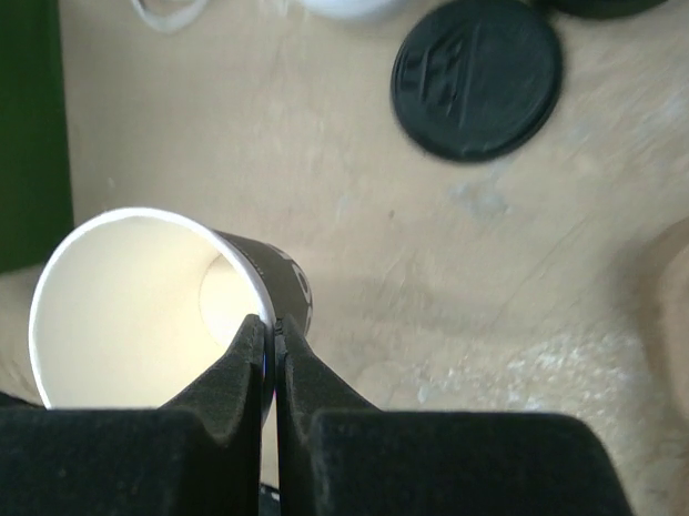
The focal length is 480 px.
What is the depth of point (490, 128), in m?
0.258
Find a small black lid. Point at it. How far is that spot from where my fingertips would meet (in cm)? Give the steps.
Where the fingertips would meet: pixel (270, 323), depth: about 15.0 cm
Small black lid: pixel (476, 74), depth: about 25.4 cm
Ahead = object depth - fingertip depth = 25.4 - 15.0 = 10.4 cm
Right of the fingertips: about 10.8 cm
Down from the fingertips: about -12.1 cm
Distance = sqrt(ahead^2 + right^2 + down^2) = sqrt(10.4^2 + 10.8^2 + (-12.1)^2) = 19.3 cm
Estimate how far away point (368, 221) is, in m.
0.311
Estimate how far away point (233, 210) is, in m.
0.347
